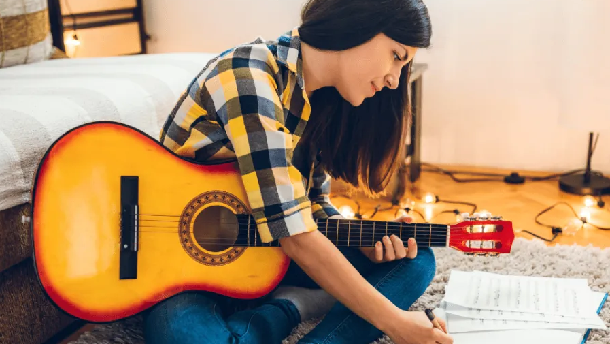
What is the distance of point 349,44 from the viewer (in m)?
0.99

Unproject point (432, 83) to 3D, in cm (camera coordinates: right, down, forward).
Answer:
(49, -34, 230)

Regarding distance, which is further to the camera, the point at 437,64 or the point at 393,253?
the point at 437,64

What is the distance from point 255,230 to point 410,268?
342mm

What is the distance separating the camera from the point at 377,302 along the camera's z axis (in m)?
0.99

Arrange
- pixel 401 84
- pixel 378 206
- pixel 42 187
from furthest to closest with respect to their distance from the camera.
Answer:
pixel 378 206
pixel 401 84
pixel 42 187

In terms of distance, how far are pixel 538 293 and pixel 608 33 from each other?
0.94m

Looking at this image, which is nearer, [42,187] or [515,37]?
[42,187]

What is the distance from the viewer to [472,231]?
3.51 feet

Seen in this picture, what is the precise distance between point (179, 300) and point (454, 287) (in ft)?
2.02

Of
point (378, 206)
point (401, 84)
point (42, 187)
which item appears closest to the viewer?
point (42, 187)

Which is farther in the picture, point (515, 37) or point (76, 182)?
point (515, 37)

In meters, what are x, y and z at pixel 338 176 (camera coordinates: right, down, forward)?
(0.07, 0.01, 1.27)

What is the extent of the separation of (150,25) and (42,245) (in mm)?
1917

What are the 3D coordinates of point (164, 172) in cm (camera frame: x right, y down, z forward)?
(-23, 0, 102)

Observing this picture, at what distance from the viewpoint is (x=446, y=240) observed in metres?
1.09

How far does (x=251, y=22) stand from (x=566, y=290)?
5.61 ft

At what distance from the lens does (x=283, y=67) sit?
1.04m

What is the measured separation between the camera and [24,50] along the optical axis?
1679 millimetres

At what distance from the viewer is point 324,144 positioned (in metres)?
1.23

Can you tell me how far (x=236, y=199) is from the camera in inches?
40.6

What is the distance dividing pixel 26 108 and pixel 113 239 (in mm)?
325

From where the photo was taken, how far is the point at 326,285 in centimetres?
100
